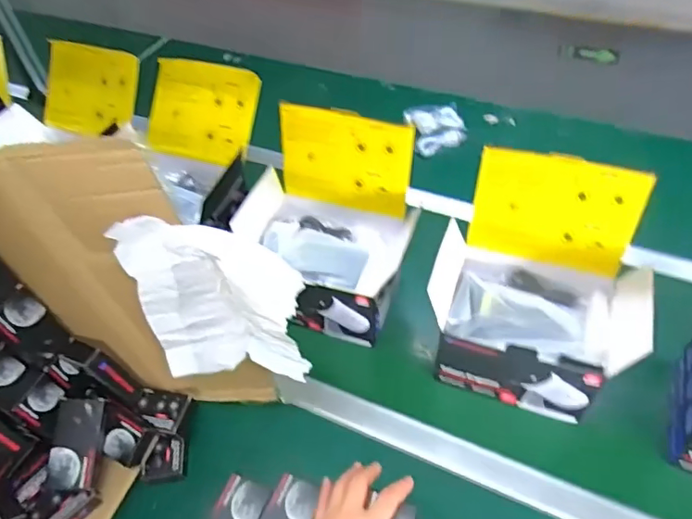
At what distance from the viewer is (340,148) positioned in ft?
2.51

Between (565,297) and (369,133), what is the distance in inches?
13.96

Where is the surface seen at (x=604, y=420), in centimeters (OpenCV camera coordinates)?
(42.0, 26.1, 87.1)

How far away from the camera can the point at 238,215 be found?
75.2 centimetres

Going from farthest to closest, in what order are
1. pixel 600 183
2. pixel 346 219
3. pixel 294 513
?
pixel 346 219
pixel 600 183
pixel 294 513

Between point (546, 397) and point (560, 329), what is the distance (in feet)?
0.31

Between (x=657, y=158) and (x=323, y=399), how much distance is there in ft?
2.69

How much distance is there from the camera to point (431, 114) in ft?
3.68

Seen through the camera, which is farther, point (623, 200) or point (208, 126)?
point (208, 126)

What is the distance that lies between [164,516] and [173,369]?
0.42 meters

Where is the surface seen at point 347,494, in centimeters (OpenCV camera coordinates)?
(0.2, 22.2, 50.3)

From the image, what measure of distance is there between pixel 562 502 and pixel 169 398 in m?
0.58

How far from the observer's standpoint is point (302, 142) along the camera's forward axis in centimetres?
78.0

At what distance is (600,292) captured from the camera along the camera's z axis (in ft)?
2.39

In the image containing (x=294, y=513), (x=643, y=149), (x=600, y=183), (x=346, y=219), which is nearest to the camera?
(x=294, y=513)

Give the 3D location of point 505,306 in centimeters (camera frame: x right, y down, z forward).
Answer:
(21.6, 6.3, 72.6)

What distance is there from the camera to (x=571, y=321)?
2.324 ft

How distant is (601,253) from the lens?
71.0 centimetres

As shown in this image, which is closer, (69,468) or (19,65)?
(69,468)

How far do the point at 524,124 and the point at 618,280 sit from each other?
49.0cm

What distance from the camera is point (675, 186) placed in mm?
1102

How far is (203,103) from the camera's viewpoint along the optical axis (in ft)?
2.96

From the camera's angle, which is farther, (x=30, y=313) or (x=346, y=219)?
(x=346, y=219)
